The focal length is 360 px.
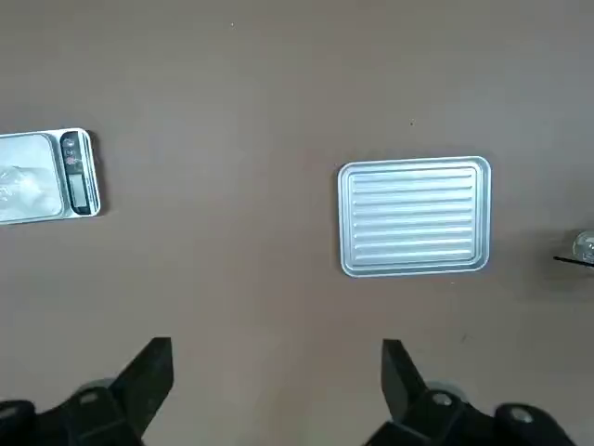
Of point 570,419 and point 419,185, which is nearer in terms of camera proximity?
point 419,185

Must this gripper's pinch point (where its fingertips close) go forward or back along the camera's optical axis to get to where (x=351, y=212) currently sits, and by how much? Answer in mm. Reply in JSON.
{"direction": "forward", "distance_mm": 463}

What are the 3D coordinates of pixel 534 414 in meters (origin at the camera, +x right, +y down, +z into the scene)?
(0.058, 0.046, 0.088)

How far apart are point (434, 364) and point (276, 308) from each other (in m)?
0.313

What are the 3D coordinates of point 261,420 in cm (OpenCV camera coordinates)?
(-7.1, 36.8, 68.5)

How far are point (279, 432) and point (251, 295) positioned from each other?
28.0 centimetres

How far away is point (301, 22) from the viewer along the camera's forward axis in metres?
0.580

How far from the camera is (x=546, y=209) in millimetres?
621

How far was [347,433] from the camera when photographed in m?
0.688

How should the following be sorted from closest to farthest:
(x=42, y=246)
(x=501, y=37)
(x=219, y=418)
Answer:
(x=501, y=37) → (x=42, y=246) → (x=219, y=418)

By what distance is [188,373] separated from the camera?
0.673 m

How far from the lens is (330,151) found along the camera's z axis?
2.003 ft

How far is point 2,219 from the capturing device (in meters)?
0.612

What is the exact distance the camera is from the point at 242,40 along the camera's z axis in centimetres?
58.6

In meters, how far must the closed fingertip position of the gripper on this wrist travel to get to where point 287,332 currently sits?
0.522

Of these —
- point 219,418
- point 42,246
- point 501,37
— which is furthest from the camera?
point 219,418

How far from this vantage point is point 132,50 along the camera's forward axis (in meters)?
0.590

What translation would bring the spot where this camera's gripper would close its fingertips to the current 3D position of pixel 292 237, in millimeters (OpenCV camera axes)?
(-2, -34, 477)

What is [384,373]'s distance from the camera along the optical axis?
13.1 centimetres

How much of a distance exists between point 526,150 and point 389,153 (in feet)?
0.767

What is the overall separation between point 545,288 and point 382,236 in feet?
1.021

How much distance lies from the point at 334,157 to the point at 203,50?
278 mm

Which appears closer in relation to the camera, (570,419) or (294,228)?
(294,228)

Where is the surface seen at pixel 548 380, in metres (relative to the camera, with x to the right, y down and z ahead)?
(0.466, 0.285, 0.666)

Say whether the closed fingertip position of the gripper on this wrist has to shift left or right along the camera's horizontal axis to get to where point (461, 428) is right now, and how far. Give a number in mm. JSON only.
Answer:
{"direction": "right", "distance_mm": 48}

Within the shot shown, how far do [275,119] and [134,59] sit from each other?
253 millimetres

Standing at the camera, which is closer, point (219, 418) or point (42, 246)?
point (42, 246)
